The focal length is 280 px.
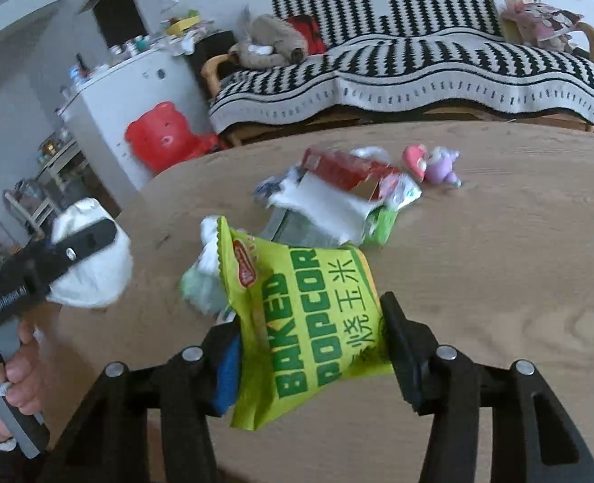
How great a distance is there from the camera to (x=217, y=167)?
0.563 m

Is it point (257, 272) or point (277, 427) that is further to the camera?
point (277, 427)

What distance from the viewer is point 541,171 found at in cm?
25.8

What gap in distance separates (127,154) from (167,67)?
0.612 meters

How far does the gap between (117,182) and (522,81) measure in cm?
184.7

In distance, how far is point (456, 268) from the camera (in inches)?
9.02

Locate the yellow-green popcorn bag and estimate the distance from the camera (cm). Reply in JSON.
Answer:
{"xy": [305, 324], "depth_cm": 10.0}

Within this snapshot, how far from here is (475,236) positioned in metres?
0.242

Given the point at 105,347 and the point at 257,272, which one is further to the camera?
the point at 105,347

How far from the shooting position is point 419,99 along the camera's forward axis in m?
0.759

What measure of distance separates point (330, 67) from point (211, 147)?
0.645 m

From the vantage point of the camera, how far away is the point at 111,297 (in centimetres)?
15.2

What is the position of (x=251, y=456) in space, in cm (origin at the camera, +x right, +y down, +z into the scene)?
(-4.2, 17.6, 17.5)

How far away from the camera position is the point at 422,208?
0.294 meters

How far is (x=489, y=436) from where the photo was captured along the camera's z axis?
12.3cm

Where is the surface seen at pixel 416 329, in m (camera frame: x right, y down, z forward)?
(0.043, 0.032, 0.091)

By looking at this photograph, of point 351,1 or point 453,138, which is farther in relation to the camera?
point 351,1

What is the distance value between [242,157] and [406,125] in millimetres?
330
